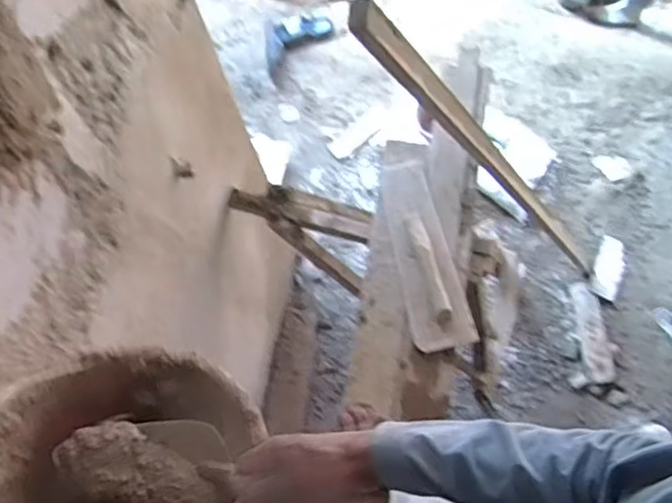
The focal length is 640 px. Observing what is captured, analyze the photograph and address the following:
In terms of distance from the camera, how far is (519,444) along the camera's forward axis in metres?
0.473

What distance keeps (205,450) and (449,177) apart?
3.920 feet

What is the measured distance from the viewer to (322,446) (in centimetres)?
52.6

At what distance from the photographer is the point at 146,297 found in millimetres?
1314

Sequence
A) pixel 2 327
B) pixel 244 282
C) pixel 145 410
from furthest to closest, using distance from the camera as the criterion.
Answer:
pixel 244 282
pixel 2 327
pixel 145 410

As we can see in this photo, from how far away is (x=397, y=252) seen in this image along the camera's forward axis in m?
1.604

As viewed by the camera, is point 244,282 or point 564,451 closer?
point 564,451

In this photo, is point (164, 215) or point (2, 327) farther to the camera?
point (164, 215)

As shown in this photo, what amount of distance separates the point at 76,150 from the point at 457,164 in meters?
1.018

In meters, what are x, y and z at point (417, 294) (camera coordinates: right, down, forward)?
(0.202, 0.107, 1.572)

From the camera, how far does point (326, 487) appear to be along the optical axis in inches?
20.59

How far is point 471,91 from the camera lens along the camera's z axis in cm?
177.3

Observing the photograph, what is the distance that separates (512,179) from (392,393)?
28.94 inches

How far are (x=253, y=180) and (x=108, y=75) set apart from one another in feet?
3.205

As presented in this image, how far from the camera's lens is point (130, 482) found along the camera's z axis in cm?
58.1

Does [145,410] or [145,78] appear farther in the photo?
[145,78]

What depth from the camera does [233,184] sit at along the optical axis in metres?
1.770

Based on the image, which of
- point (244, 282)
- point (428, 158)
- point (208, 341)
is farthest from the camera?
point (244, 282)

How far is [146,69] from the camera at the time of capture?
109.7cm

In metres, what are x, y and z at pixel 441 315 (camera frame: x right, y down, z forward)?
(0.263, 0.160, 1.580)

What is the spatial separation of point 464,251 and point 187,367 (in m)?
1.059

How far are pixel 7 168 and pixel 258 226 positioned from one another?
1332 millimetres

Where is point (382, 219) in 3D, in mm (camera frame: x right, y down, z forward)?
(121, -80, 1631)
